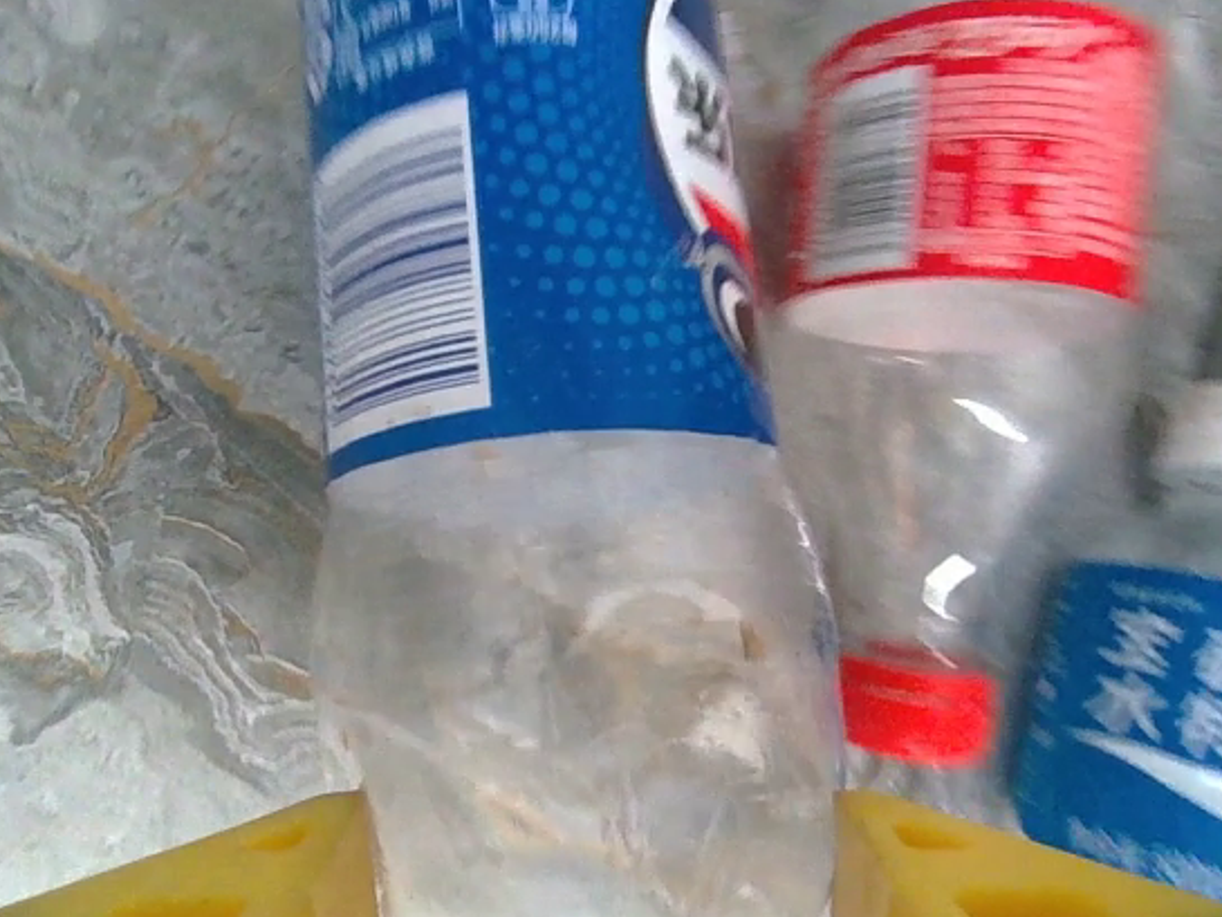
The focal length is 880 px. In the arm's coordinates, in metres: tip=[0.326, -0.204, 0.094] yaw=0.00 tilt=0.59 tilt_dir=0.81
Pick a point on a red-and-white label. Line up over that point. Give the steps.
Red-and-white label: at (974, 144)
Where the gripper would land: (597, 845)
Error right in the picture ≈ 0.075 m
Error up in the picture ≈ 0.091 m
Picture right, in the arm's axes = (cos(yaw), sin(yaw)) = (cos(0.00), sin(0.00)) = (1.000, 0.000)
Picture up, in the arm's axes = (-sin(yaw), cos(yaw)) = (0.000, 1.000)
Move = error right · picture right + error up · picture up = 0.075 · (1.000, 0.000) + 0.091 · (0.000, 1.000) = (0.075, 0.091) m
New position = tip + move = (0.326, -0.204) + (0.075, 0.091) = (0.401, -0.113) m
Distance to move = √(0.075² + 0.091²) = 0.118 m
Lined up already (within 0.02 m)? 0.118 ≥ 0.02, so no
